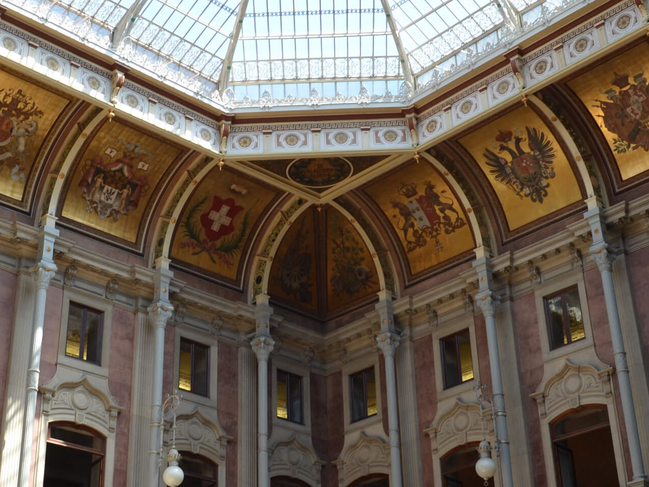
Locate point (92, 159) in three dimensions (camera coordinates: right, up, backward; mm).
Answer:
(-5507, 2006, -23338)

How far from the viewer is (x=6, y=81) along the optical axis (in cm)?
2144

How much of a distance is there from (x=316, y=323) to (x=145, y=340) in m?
5.69

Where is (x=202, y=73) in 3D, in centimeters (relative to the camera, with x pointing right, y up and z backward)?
(-297, 415, -2409)

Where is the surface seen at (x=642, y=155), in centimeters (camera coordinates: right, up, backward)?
(707, 196, -2229)

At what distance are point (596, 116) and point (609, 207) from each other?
2.08 m

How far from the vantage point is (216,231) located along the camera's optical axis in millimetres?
25651

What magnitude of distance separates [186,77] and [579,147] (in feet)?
30.6

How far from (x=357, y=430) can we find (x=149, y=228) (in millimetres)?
7396

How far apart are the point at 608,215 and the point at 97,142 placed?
38.7 feet

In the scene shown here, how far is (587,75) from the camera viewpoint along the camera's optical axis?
21.9m

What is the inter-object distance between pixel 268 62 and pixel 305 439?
31.6 feet

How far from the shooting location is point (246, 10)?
2403cm

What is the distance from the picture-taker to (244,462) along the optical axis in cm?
2383

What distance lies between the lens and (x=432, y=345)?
24750 millimetres

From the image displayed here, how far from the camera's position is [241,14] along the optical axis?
23997 millimetres

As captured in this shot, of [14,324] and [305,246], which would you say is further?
[305,246]

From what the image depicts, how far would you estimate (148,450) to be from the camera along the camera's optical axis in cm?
2209

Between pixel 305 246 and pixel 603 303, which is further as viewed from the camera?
pixel 305 246

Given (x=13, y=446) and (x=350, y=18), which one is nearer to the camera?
(x=13, y=446)

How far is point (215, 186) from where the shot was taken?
25058mm
